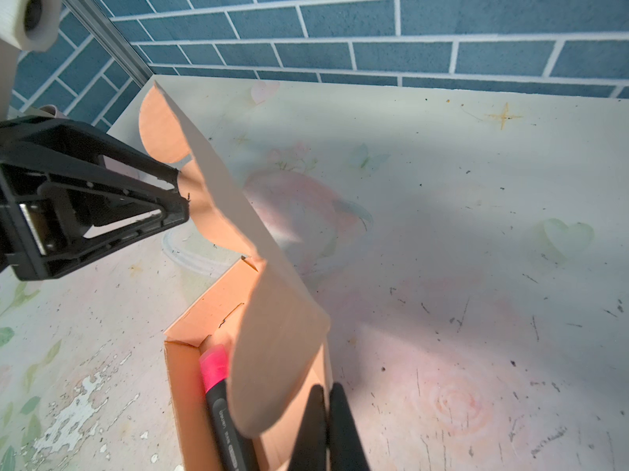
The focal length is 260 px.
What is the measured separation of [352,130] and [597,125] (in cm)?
24.4

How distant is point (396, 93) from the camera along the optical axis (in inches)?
13.85

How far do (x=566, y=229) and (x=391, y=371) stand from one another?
0.620 feet

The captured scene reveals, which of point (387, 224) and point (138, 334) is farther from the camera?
point (138, 334)

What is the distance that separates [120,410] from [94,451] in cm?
3.8

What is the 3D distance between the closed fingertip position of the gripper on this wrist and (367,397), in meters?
0.146

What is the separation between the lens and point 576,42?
250 mm

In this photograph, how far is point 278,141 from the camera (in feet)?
1.252

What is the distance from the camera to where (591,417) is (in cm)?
17.0

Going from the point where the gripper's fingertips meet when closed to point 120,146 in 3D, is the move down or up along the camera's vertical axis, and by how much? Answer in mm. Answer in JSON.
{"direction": "up", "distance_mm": 101}

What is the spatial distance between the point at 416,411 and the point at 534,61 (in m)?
0.341

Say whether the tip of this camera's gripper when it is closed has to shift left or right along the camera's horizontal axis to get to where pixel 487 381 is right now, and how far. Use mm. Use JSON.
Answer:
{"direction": "right", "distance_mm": 128}

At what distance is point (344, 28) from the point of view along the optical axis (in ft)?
1.115

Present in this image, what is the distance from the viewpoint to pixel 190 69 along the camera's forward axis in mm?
550

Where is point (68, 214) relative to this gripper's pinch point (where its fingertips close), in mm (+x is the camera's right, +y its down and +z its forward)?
(-136, -64, 54)

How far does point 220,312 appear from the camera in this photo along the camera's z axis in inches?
10.18

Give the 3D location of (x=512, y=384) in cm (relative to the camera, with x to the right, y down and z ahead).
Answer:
(14.6, 10.3, 18.9)

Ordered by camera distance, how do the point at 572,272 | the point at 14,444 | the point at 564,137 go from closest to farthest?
the point at 572,272 < the point at 564,137 < the point at 14,444

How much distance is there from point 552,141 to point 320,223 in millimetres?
244

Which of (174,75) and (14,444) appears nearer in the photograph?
(14,444)

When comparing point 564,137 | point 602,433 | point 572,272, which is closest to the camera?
point 602,433

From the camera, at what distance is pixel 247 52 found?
0.445 m

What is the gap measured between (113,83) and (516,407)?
80.3cm

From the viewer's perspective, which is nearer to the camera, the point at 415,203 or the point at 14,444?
the point at 415,203

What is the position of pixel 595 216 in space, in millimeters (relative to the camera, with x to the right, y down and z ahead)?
(240, -15, 221)

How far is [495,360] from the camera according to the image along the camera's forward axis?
199 mm

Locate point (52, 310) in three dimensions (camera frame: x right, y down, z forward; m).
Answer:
(-0.361, 0.097, 0.371)
